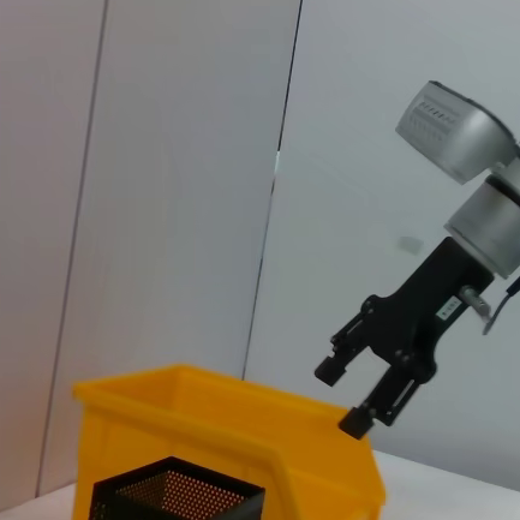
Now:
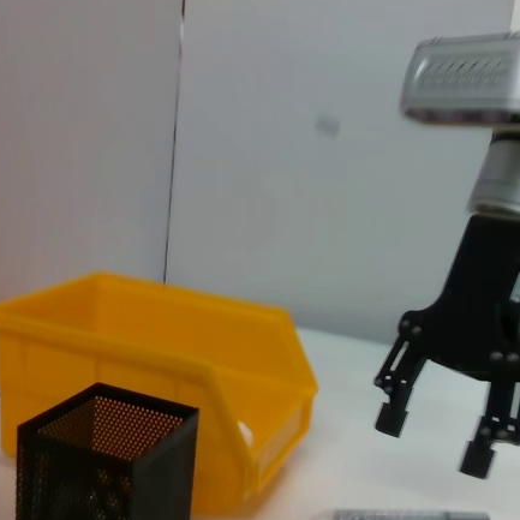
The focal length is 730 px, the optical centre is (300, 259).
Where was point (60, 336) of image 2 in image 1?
[141, 414]
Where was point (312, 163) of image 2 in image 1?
[393, 285]
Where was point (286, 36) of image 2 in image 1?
[374, 166]
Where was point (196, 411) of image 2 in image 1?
[262, 491]
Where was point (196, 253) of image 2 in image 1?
[274, 367]
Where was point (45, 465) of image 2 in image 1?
out of view
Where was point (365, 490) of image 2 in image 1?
out of view
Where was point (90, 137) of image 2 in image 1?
[187, 244]
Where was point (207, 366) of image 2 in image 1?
[276, 452]
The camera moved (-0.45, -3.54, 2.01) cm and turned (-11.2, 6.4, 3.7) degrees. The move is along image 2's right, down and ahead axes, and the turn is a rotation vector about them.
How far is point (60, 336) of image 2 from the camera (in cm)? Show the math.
Same point in image 1: (141, 414)
Lens distortion: small
With the camera's turn undone = (141, 414) rotated by (11.2, -6.4, -3.7) degrees = (64, 284)
Parallax in y = 284 - 336 = -52 px
Pixels from centre = 284 - 259 = 25 px
Depth = (focal length × move down - pixels from centre × move ahead) / parallax = (730 × (-3.54) - 25 × 2.01) / (-52) = (-2584.2 - 50.25) / (-52) = -2634.45 / (-52) = 50.7 cm
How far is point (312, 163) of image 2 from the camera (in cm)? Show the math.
Same point in image 1: (393, 285)
Lens distortion: small
With the camera's turn undone = (393, 285) rotated by (11.2, -6.4, -3.7) degrees = (308, 138)
Parallax in y = 138 - 163 = -25 px
Pixels from centre = 138 - 259 = -121 px
Depth = (focal length × move down - pixels from centre × move ahead) / parallax = (730 × (-3.54) - (-121) × 2.01) / (-25) = (-2584.2 - (-243.21)) / (-25) = -2340.99 / (-25) = 93.6 cm
